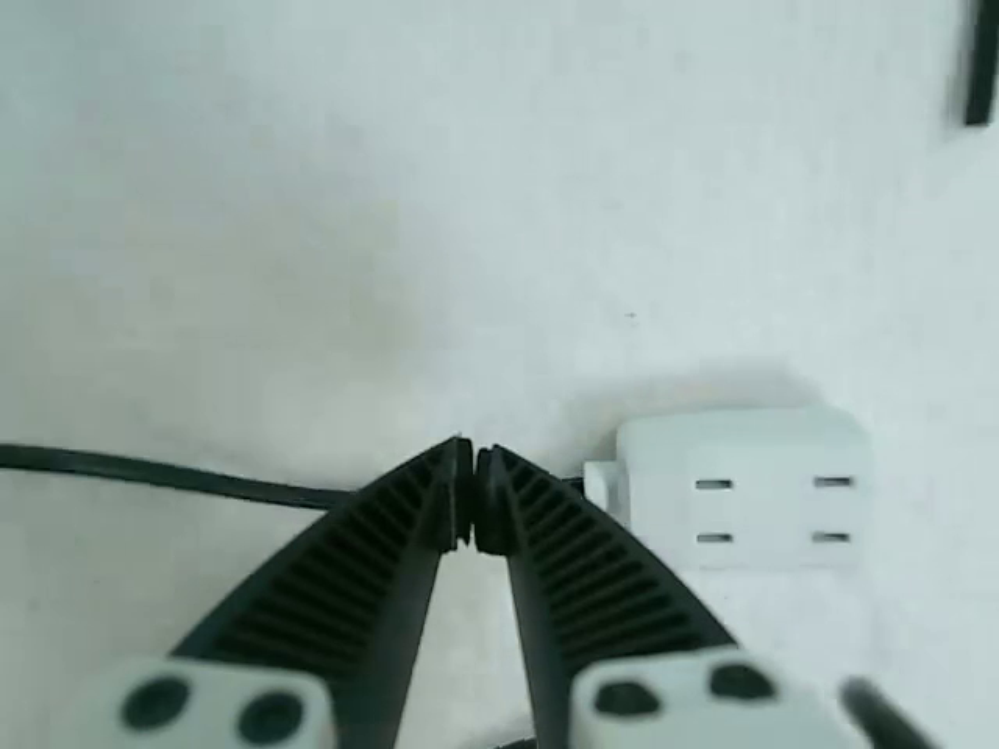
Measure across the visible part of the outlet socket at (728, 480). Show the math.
Physical size ~ 3.4 cm
Edges: (728, 410), (729, 569)
Size in pixels = sqrt((729 - 728)**2 + (569 - 410)**2) = 159 px
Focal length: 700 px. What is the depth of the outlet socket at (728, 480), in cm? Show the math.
Distance = focal length * physical size / size in pixels = 700 * 3.4 / 159 = 15.0 cm
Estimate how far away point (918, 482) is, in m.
0.160
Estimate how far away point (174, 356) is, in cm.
15.9
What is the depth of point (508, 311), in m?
0.152
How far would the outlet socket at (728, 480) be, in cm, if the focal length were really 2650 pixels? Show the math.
Distance = focal length * physical size / size in pixels = 2650 * 3.4 / 159 = 56.7 cm
